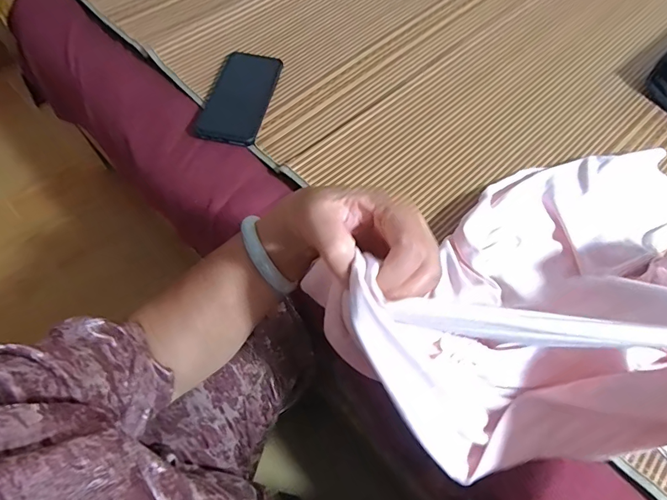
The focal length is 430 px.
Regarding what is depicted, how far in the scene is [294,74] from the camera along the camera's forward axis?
0.619 meters

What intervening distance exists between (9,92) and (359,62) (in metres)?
1.077

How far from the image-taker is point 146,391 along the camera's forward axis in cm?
34.8

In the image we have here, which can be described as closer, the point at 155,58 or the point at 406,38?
the point at 155,58

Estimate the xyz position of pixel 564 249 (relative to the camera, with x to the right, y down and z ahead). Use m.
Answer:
(0.263, 0.000, 0.490)

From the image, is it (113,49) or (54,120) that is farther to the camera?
(54,120)

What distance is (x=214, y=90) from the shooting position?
59.1cm

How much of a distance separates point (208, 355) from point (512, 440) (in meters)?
0.279

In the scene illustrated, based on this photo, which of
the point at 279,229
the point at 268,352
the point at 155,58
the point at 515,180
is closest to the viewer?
the point at 279,229

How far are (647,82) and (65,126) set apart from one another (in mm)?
1308

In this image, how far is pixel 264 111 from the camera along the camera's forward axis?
590 millimetres

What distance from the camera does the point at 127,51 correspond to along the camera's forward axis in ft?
2.092

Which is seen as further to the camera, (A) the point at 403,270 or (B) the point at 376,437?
(B) the point at 376,437

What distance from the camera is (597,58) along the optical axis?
66.9 centimetres

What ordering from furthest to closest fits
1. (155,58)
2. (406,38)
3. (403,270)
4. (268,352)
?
(406,38), (155,58), (268,352), (403,270)

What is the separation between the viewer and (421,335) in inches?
12.58

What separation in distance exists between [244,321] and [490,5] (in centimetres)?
65.7

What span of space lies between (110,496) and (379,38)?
2.136 feet

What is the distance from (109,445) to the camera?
0.242m

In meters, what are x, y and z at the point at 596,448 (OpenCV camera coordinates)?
(0.224, 0.169, 0.368)

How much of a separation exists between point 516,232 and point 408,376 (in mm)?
257

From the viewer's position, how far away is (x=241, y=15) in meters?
0.685

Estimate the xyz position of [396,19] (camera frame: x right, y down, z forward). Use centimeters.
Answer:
(9.9, -36.2, 67.6)
